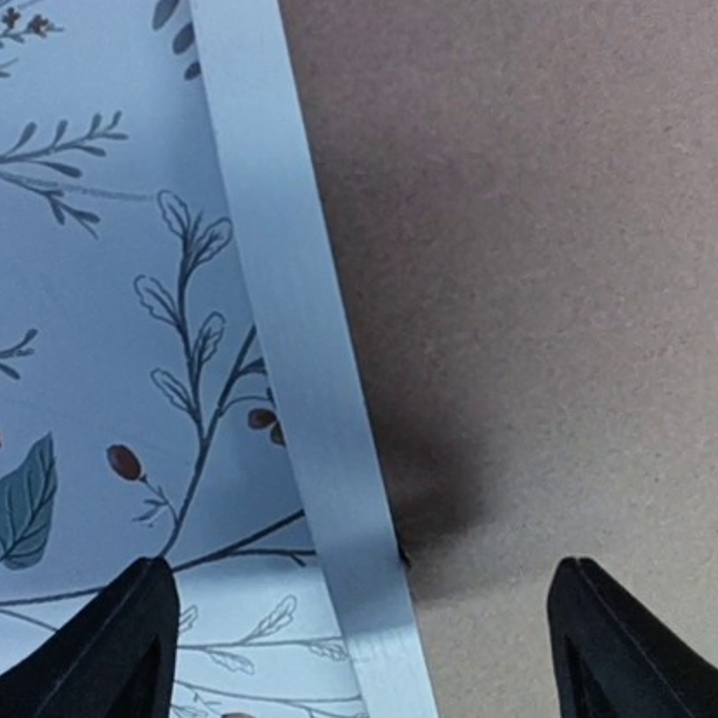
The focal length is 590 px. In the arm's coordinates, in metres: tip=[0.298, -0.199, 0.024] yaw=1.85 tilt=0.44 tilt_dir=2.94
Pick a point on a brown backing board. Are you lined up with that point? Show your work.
Brown backing board: pixel (620, 198)
Going straight down, the gripper lands at: (346, 551)
Gap right in the image ≈ 0.058 m
Gap up in the image ≈ 0.071 m
Image right, in the arm's axes = (cos(yaw), sin(yaw)) = (cos(1.85), sin(1.85)) = (-0.276, 0.961)
Image up, in the arm's axes = (-sin(yaw), cos(yaw)) = (-0.961, -0.276)
Move = gap right × image right + gap up × image up = 0.058 × (-0.276, 0.961) + 0.071 × (-0.961, -0.276) = (-0.084, 0.036) m
Target = tip + move = (0.298, -0.199) + (-0.084, 0.036) = (0.214, -0.163) m
Length of the move = √((-0.084)² + 0.036²) = 0.091 m
Lined up (within 0.02 m)? 0.091 ≥ 0.02, so no
